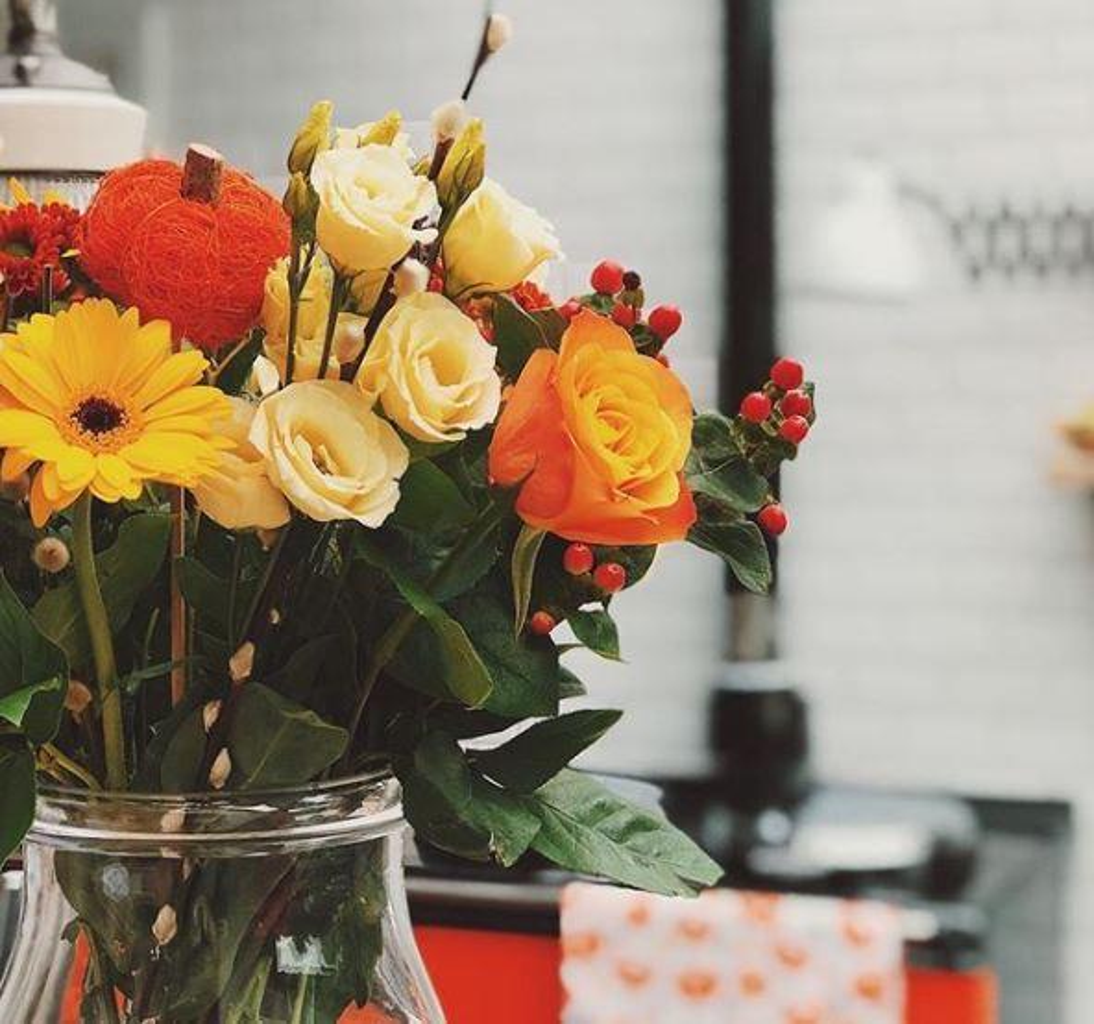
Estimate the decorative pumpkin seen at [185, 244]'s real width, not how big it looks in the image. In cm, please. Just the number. 6.2
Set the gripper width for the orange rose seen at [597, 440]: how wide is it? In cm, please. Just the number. 6.7
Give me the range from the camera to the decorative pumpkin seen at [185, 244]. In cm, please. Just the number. 83.9
